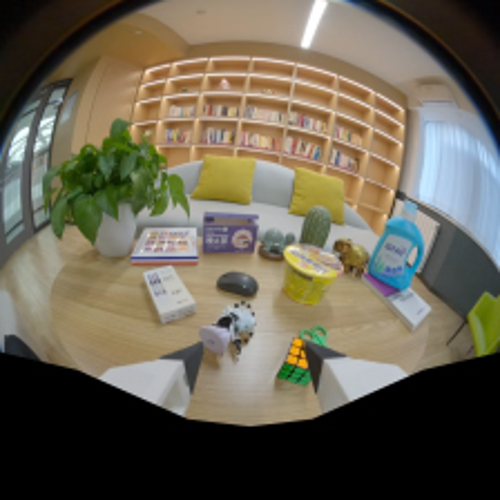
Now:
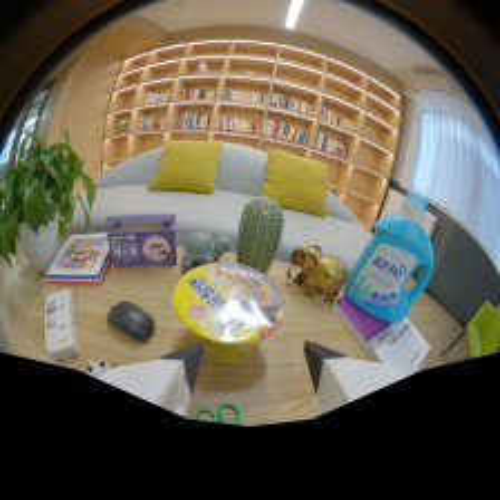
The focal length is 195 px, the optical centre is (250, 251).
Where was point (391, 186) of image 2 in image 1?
[398, 197]
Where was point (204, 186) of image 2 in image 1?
[242, 197]
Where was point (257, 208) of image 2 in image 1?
[317, 212]
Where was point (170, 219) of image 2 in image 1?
[254, 218]
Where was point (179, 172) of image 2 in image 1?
[220, 185]
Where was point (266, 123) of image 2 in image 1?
[286, 141]
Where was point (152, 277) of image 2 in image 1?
[239, 260]
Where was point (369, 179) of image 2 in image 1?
[378, 191]
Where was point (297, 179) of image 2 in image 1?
[321, 193]
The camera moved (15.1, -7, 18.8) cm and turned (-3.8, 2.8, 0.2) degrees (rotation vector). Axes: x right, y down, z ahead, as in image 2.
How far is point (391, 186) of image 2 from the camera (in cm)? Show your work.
Match in image 1: (398, 197)
Lens distortion: too large to triangulate
Estimated depth ≈ 205.9 cm
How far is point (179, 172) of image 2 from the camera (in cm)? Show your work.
Match in image 1: (220, 185)
Lens distortion: too large to triangulate
Estimated depth ≈ 103.0 cm
